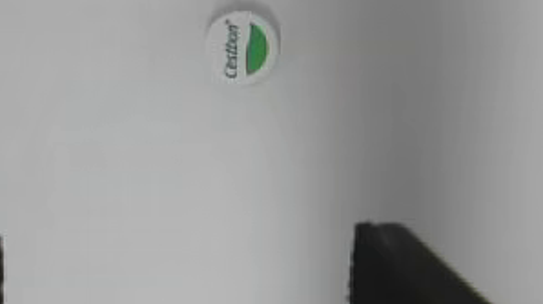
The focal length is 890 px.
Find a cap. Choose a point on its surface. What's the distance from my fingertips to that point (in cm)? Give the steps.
Where the fingertips would meet: pixel (177, 296), depth ≈ 12.1 cm
Cap: pixel (245, 42), depth ≈ 36.5 cm
Ahead = object depth - fingertip depth = 36.5 - 12.1 = 24.4 cm
Right of the fingertips ≈ 2.5 cm
Down from the fingertips ≈ -5.3 cm
Straight-line distance = √(ahead² + right² + down²) = √(24.4² + 2.5² + (-5.3)²) = 25.1 cm
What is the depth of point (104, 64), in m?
0.38
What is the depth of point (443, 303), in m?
0.10
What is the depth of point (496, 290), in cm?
36.6
